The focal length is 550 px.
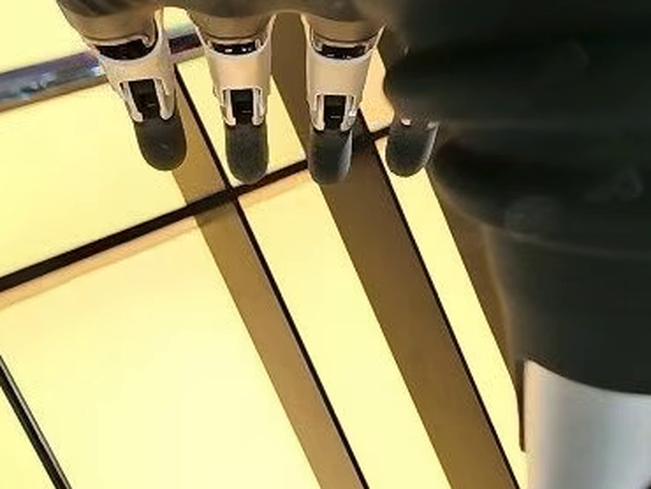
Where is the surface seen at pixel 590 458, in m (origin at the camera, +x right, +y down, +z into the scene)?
(0.033, 0.027, 0.071)

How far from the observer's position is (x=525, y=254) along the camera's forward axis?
0.06 meters

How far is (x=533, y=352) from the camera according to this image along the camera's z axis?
0.223 ft

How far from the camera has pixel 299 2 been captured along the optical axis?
0.264 feet

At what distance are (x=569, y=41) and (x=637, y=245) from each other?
0.02 metres

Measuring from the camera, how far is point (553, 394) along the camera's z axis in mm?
69

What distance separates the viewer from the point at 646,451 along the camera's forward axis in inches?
2.66

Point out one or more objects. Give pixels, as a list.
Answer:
- yellow window panels (180, 426)

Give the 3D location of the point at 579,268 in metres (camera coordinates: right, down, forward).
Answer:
(0.026, 0.003, 0.059)

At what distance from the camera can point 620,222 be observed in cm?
5.5

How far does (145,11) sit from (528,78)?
0.211 ft

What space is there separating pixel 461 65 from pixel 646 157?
0.02 metres

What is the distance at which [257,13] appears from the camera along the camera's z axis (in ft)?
0.29

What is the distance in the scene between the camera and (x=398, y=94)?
0.07 meters
